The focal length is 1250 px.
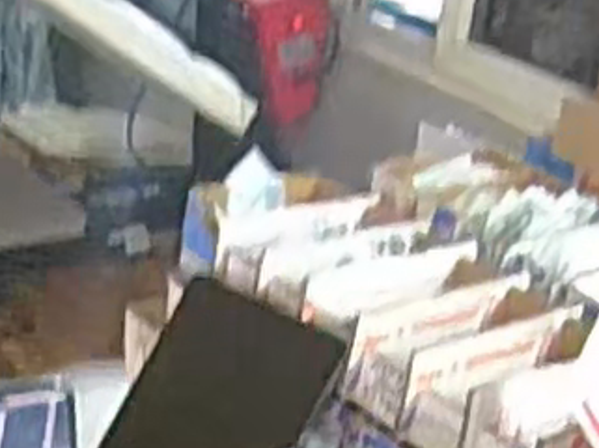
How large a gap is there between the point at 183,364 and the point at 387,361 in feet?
0.609

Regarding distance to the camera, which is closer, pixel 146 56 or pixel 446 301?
pixel 446 301

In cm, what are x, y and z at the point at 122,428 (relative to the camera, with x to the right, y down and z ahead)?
(-14.6, 16.8, 102.2)

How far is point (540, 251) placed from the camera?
3.544 feet

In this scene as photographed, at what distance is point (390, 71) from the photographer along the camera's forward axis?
1.832 metres

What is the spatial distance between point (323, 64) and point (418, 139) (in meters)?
0.241

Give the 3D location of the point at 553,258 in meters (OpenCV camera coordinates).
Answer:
(0.218, 0.030, 1.072)

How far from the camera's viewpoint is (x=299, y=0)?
1.928m

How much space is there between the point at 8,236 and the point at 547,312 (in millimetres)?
858

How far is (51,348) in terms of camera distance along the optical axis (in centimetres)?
158.3

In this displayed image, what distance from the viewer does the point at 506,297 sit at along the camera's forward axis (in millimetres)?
1014

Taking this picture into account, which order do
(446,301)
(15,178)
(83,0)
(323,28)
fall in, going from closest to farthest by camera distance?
(446,301)
(83,0)
(15,178)
(323,28)

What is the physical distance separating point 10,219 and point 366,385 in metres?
0.858

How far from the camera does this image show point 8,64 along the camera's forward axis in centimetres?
244.5

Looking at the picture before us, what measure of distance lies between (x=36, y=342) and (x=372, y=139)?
595 mm

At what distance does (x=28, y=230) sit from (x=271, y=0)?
52.2 centimetres

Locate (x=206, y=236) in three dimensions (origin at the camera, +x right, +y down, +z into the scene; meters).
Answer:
(-0.082, 0.011, 1.104)

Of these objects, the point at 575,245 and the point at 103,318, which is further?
the point at 103,318

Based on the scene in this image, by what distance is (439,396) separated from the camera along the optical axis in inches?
35.07

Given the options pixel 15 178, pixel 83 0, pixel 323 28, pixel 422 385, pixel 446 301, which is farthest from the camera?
pixel 323 28

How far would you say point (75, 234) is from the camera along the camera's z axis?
164.0cm

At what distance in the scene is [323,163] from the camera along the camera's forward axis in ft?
6.398

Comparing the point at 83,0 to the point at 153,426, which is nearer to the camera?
the point at 153,426
